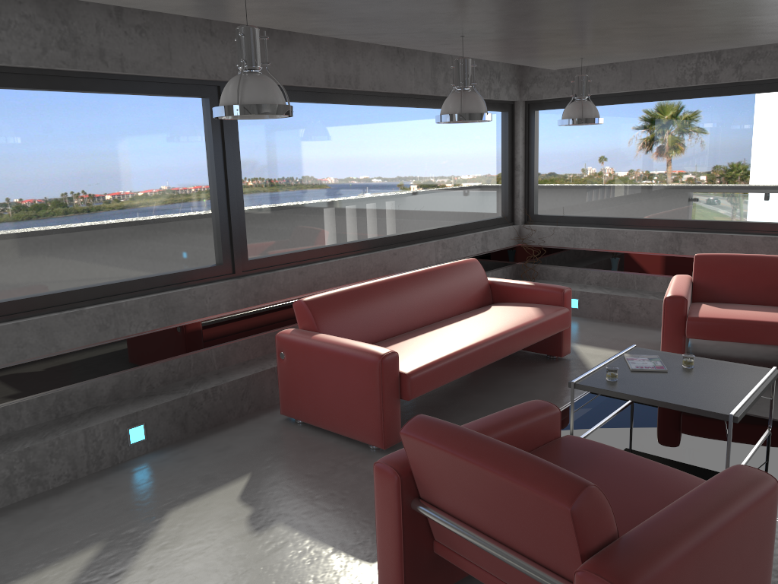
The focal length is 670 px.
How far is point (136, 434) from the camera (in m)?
4.391
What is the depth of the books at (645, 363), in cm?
459.0
